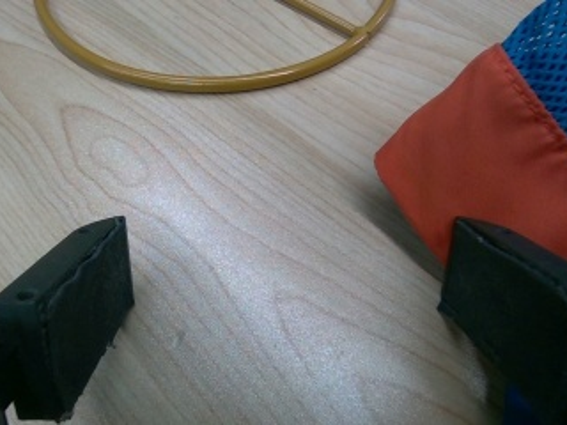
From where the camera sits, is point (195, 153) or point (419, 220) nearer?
point (419, 220)

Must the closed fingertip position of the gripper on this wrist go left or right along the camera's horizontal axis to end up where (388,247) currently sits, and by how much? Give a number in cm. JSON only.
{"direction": "right", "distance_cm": 2.9}

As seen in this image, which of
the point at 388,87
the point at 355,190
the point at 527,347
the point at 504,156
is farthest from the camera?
the point at 388,87

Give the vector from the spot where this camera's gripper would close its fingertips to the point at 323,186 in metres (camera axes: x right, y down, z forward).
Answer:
(0.012, -0.014, 0.005)

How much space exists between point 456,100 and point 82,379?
9.8cm

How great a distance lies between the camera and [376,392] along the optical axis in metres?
0.091

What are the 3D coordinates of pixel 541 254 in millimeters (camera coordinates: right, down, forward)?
(46, 7, 72)

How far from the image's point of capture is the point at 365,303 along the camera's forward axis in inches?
3.97

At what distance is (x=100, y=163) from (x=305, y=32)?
3.68 inches

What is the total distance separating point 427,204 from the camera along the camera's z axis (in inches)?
3.89

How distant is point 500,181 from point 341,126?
5.3cm

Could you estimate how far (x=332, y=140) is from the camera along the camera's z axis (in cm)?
12.6

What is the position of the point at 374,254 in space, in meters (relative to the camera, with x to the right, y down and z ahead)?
(0.025, 0.011, 0.108)

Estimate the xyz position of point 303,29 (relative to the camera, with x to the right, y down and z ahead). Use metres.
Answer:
(0.008, -0.073, 0.153)

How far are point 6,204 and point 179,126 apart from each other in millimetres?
58

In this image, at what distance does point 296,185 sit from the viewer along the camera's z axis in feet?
0.385

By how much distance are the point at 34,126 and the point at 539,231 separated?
0.148m

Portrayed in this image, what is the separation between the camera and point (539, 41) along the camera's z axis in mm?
84

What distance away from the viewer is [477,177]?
93 millimetres

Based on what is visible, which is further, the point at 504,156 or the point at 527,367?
the point at 504,156

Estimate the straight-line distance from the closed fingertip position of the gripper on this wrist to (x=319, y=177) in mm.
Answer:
21

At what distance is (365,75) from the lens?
14.2 cm

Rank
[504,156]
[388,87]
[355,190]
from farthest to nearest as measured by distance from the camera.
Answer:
[388,87]
[355,190]
[504,156]

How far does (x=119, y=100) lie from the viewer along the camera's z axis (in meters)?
0.131

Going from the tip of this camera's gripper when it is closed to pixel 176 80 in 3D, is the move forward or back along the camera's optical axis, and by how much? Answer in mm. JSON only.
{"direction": "forward", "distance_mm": 18}

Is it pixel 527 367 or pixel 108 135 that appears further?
pixel 108 135

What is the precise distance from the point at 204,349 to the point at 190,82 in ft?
0.290
